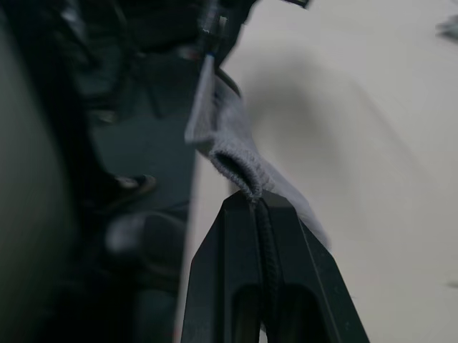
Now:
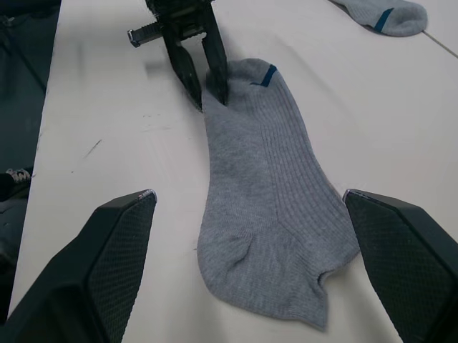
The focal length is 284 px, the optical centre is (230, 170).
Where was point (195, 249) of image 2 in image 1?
hidden
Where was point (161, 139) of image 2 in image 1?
[301, 176]
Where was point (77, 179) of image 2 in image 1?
hidden
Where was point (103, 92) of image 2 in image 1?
hidden
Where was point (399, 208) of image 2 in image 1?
on the gripper
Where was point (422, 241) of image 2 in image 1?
on the gripper
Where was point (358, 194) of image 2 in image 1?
on the gripper
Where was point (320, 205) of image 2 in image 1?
out of view
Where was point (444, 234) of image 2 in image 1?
on the gripper
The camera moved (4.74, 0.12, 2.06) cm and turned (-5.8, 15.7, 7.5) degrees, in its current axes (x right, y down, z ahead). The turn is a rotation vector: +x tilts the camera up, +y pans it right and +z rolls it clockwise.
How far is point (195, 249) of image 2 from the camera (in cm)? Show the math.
Match in image 1: hidden, so can't triangulate
Depth by eye ≈ 17.2 cm
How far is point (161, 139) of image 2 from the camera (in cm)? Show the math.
Match in image 1: (301, 176)
Lens distortion: small
Without the rotation = (301, 176) rotated by (5.8, -15.7, -7.5) degrees = (220, 143)
Shift in x = 220 − 161 = 59 px
Pixels from centre = 220 − 230 = -10 px
Depth = (focal length × move right − pixels from centre × move ahead) ÷ shift = (284 × 4.74 − (-10) × 2.06) ÷ 59 = (1346.16 − (-20.6)) ÷ 59 = 1366.76 ÷ 59 = 23.2 cm
